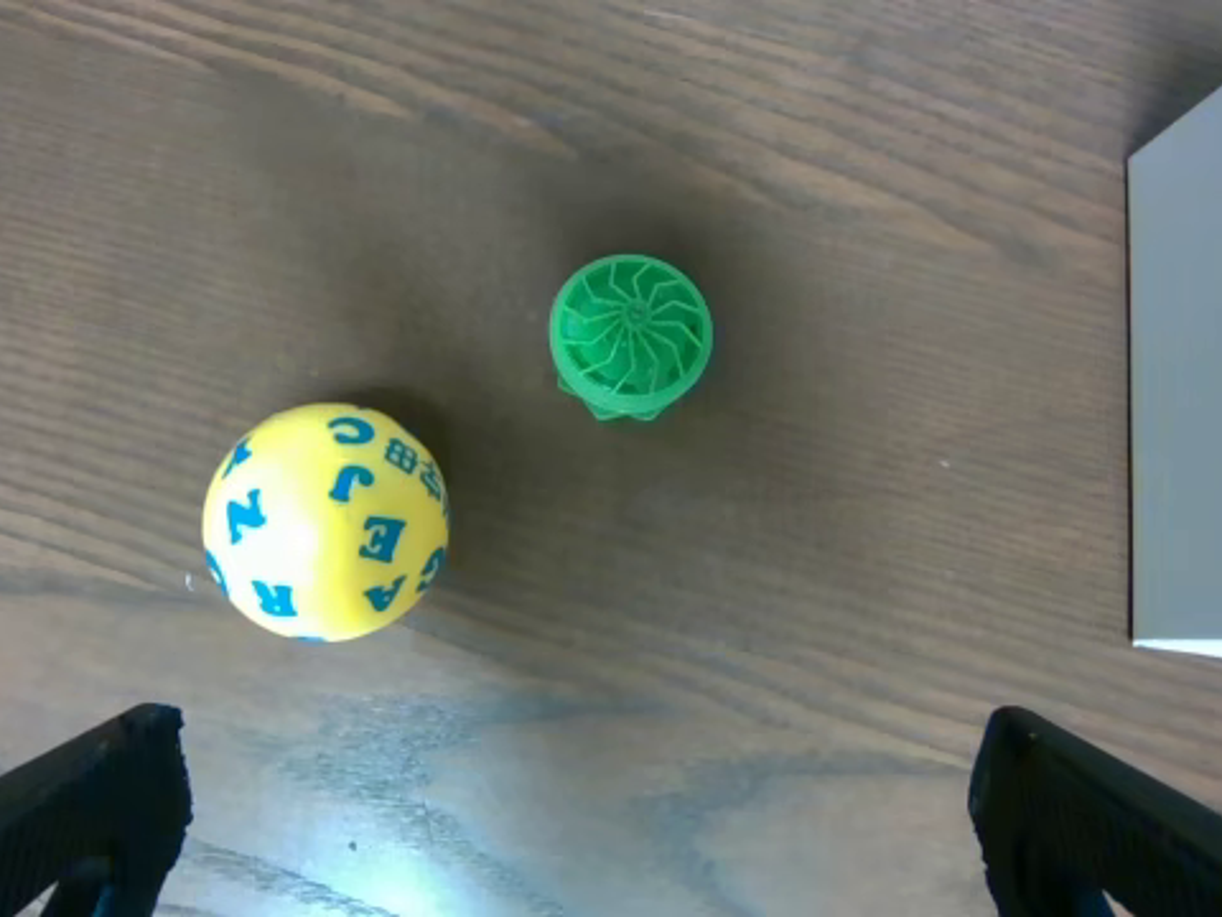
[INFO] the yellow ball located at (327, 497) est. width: 6cm.
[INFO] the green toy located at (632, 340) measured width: 5cm.
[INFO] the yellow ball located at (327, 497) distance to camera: 20cm.
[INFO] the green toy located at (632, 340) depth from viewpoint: 26cm.
